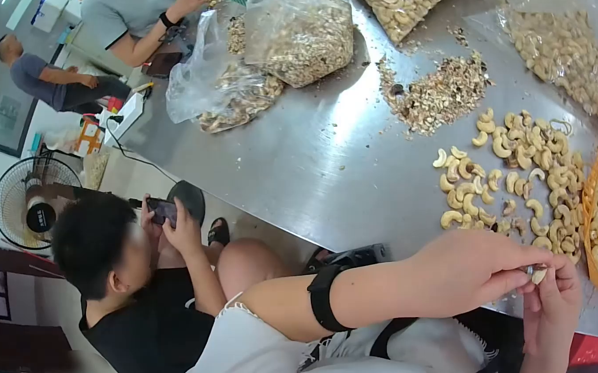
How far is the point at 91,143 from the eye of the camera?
7.057 ft

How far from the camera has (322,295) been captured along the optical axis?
0.227 m

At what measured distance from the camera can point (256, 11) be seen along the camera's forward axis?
1.320 ft

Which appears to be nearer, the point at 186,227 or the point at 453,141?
the point at 453,141

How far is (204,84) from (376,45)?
0.920ft

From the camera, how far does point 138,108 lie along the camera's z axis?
2.088ft

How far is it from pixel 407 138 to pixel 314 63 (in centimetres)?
17.5

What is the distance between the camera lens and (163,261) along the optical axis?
86.1cm

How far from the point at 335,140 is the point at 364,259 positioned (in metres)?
0.179

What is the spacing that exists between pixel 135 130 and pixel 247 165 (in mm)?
509

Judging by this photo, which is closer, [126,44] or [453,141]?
[453,141]

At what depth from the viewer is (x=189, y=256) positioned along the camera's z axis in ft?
2.058

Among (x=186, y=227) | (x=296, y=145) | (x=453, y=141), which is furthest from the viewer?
(x=186, y=227)

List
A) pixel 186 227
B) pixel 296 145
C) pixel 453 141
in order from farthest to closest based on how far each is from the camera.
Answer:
pixel 186 227 > pixel 296 145 > pixel 453 141

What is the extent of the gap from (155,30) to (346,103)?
0.725 m

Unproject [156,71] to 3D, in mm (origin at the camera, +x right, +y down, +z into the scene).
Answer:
(-486, -384, 768)

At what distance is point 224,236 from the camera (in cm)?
128.5

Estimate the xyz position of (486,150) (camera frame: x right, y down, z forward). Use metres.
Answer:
(0.241, -0.044, 0.287)

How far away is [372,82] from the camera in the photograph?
376 millimetres

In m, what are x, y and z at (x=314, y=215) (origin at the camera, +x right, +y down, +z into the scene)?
(0.021, 0.040, 0.369)

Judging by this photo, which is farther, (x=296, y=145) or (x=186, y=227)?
(x=186, y=227)

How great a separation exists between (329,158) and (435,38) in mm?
262

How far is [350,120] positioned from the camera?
0.375 metres
